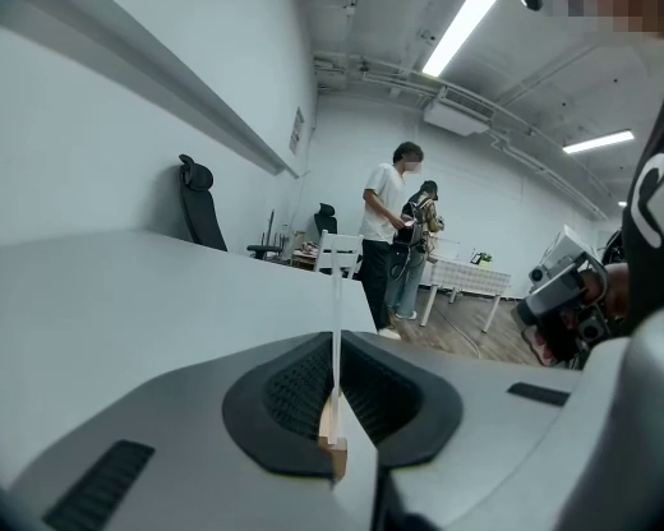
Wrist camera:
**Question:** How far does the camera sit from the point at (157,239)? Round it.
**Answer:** About 58 cm

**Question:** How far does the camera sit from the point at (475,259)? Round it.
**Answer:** About 198 cm

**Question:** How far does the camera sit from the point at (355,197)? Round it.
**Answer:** About 266 cm

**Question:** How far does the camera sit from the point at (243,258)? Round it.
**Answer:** About 66 cm

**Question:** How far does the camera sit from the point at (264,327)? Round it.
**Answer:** About 32 cm

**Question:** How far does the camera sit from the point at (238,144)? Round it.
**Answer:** About 115 cm

